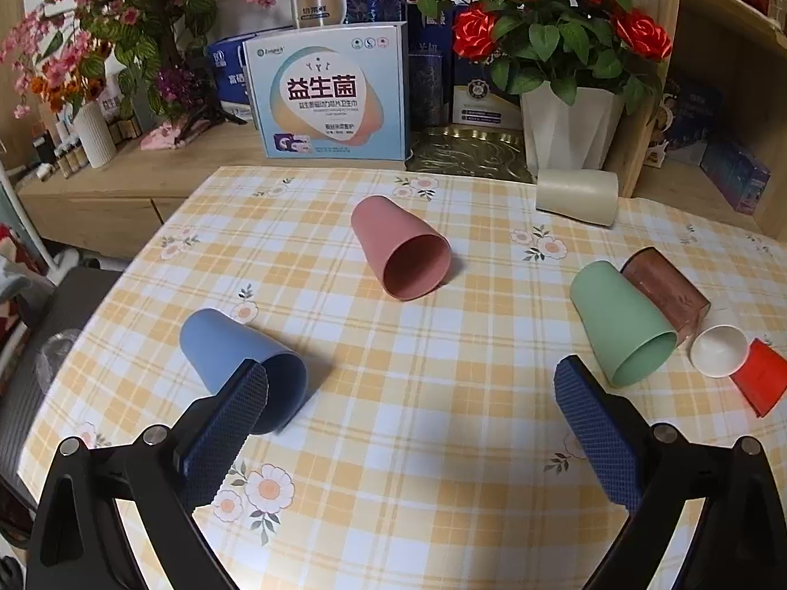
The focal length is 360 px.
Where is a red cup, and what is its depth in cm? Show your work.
Pixel: (409, 257)
Edge pixels: (371, 196), (431, 289)
Span in pixels = √((431 − 371)² + (289 − 196)²) = 111 px
True span ≈ 11.3 cm
Depth = focal length × true span ÷ span in pixels = 360 × 11.3 ÷ 111 = 36.6 cm
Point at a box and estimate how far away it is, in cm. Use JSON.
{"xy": [329, 90], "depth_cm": 51.5}
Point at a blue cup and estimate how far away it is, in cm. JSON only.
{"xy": [216, 344], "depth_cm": 22.2}
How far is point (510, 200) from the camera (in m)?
0.45
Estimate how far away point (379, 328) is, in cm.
31.0
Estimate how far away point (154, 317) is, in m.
0.31
